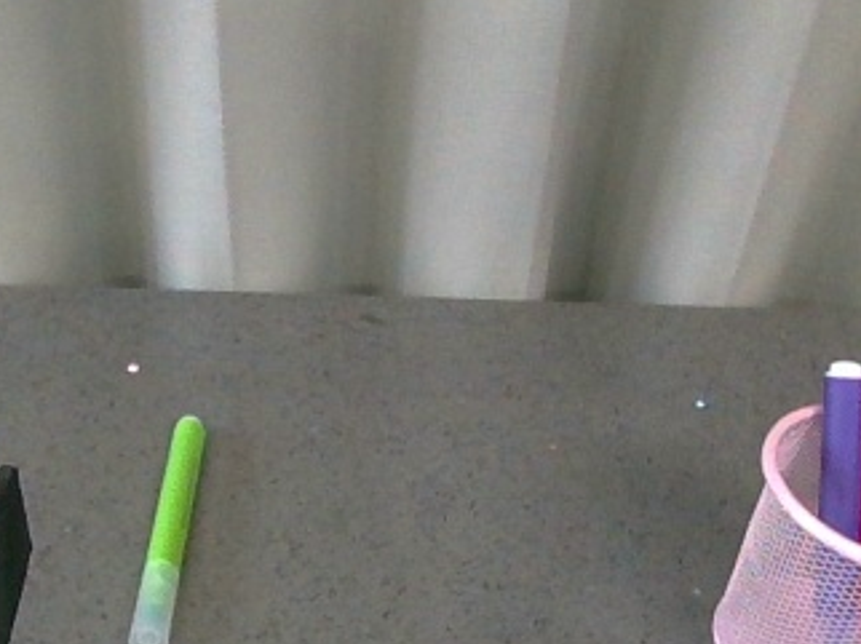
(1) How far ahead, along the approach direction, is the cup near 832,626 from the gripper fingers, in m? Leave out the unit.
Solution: 0.186
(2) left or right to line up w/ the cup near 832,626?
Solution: right
